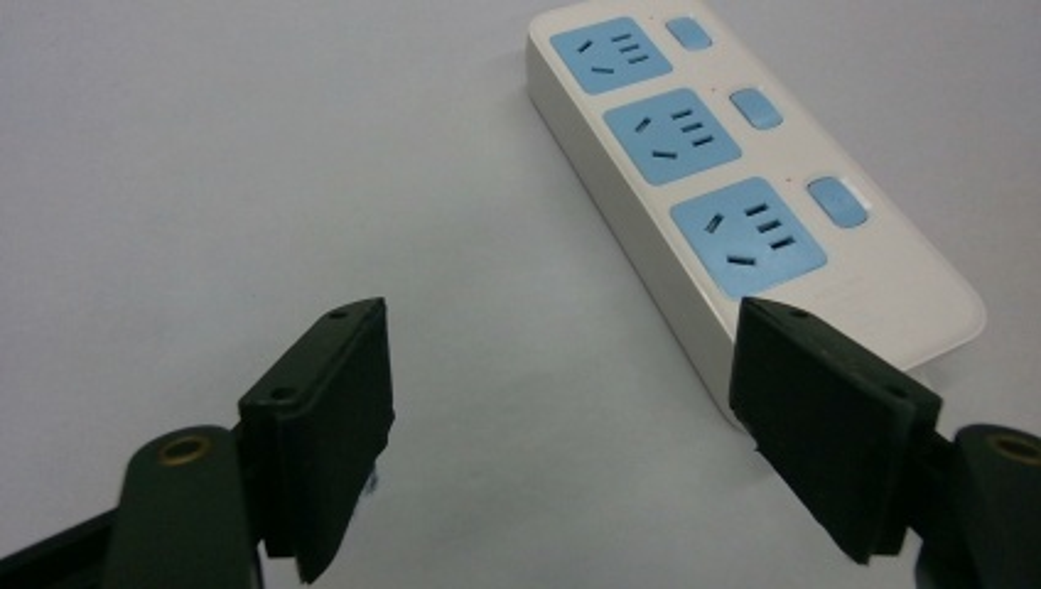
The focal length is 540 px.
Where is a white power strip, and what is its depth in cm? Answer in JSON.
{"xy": [747, 212], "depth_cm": 15.5}
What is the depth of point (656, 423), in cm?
15.5
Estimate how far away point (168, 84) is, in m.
0.220
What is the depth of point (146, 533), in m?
0.052
